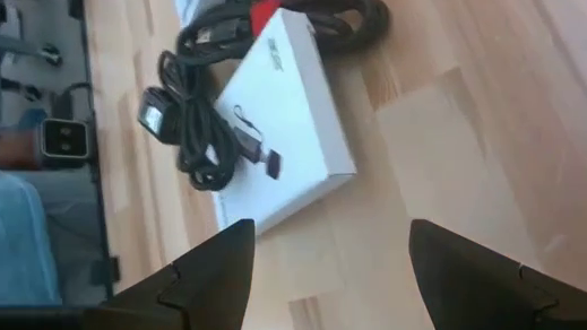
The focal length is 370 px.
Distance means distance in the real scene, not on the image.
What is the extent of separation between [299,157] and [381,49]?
0.073 meters

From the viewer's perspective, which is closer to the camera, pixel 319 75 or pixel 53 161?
pixel 319 75

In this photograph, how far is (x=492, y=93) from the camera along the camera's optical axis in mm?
148

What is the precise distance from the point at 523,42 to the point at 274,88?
10.3 centimetres

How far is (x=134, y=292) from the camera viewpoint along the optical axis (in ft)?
0.209

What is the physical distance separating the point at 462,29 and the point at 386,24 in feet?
0.115

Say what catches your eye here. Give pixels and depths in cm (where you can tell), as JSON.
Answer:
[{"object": "cable", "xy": [201, 123]}, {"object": "white box", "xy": [287, 123], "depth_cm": 16.3}]

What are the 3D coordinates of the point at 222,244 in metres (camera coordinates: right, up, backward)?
(-0.017, -0.019, -0.086)

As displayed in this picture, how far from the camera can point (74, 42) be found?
287.9 centimetres

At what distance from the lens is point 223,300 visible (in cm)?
7.7

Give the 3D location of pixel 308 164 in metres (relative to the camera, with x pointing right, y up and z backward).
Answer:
(0.006, 0.000, -0.152)

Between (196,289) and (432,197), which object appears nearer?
(196,289)

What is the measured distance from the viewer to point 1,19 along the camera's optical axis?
630 mm

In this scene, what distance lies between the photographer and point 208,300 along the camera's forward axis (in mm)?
69

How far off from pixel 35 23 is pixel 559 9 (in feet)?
14.656

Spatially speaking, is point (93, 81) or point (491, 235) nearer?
point (491, 235)

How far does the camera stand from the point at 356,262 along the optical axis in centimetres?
18.6

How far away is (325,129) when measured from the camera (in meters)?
0.150
